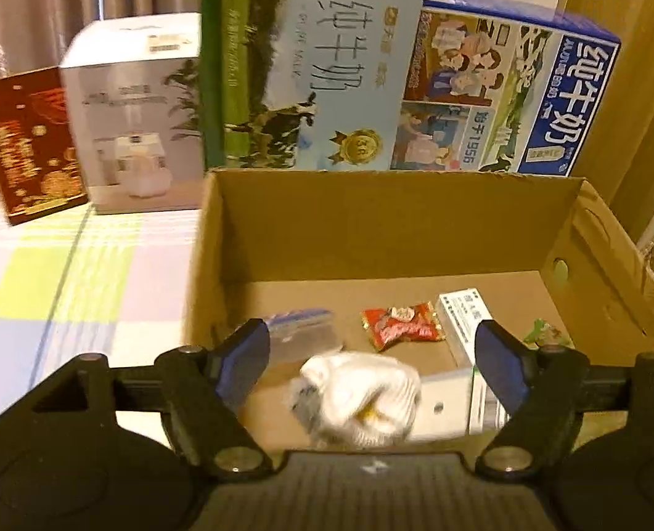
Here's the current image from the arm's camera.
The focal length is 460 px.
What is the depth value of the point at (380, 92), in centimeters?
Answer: It's 43.1 cm away.
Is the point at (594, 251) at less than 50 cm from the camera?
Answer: Yes.
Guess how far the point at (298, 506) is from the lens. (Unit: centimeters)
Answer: Depth: 5.5 cm.
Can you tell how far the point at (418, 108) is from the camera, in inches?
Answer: 19.4 in from the camera.
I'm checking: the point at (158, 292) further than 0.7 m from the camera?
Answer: No.
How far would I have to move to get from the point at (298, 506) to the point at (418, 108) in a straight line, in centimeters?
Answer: About 49.6 cm.
